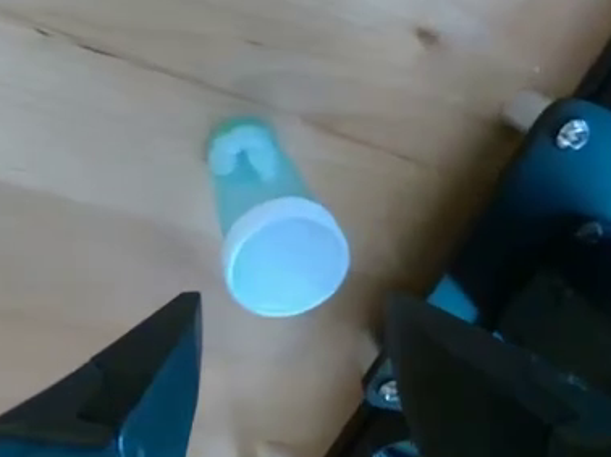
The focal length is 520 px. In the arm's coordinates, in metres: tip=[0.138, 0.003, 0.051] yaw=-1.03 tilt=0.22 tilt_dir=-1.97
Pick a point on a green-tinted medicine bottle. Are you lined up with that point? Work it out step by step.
Green-tinted medicine bottle: pixel (270, 231)
Going straight down, the gripper lands at: (302, 297)
Gap right in the picture ~ -0.007 m
Gap up in the picture ~ 0.016 m
Picture right, in the arm's axes = (cos(yaw), sin(yaw)) = (cos(-1.03), sin(-1.03)) = (0.515, -0.857)
Picture up, in the arm's axes = (-sin(yaw), cos(yaw)) = (0.857, 0.515)
Move = gap right * picture right + gap up * picture up = -0.007 * (0.515, -0.857) + 0.016 * (0.857, 0.515) = (0.010, 0.014) m
Target = tip + move = (0.138, 0.003) + (0.010, 0.014) = (0.148, 0.017) m
Length of the move = sqrt(0.010**2 + 0.014**2) = 0.017 m
Lined up (within 0.02 m)? 0.017 < 0.02, so yes
